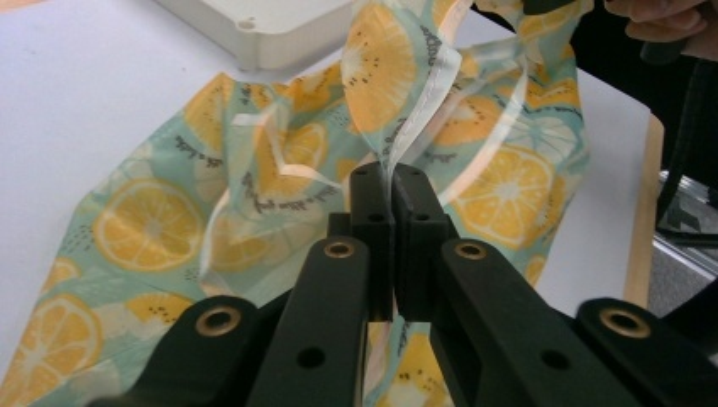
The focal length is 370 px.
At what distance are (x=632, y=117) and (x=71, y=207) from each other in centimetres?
53.9

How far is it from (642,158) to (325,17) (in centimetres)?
34.9

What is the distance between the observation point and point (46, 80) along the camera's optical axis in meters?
0.255

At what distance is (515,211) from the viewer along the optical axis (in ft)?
0.543

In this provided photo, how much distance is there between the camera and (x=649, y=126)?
0.423 meters

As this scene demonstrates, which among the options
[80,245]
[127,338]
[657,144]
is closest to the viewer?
[127,338]

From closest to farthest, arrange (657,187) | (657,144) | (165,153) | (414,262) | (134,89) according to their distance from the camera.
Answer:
(414,262) → (165,153) → (134,89) → (657,187) → (657,144)

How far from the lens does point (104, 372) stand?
14.3 cm

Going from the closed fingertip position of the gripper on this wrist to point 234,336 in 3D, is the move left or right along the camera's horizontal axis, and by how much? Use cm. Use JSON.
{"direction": "left", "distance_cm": 2.4}

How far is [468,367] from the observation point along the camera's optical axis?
0.069 meters

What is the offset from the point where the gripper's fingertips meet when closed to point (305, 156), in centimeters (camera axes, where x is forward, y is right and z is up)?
(8.0, -3.2, 1.9)

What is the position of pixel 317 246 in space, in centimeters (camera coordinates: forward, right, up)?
(8.0, -0.9, -0.9)

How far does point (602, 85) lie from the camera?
17.89 inches

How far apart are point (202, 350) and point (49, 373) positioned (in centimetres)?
13.5

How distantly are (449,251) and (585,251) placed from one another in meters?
0.259

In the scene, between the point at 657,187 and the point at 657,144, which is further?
the point at 657,144

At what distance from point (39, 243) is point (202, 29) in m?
0.215

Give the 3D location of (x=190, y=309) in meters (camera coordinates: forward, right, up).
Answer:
(0.063, -0.029, -0.018)

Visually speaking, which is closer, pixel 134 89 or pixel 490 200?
pixel 490 200

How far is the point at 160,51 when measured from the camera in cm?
29.9

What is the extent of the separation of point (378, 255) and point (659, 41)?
0.290 meters

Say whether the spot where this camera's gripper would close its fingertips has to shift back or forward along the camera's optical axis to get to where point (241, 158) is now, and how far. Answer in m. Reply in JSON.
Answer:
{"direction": "forward", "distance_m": 0.068}

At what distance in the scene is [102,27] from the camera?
0.299m

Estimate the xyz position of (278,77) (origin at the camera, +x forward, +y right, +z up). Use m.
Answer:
(0.313, -0.069, 0.108)

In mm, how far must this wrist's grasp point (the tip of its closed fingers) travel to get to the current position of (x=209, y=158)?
131

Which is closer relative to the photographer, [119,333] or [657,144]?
[119,333]

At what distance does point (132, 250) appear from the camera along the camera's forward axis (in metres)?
0.186
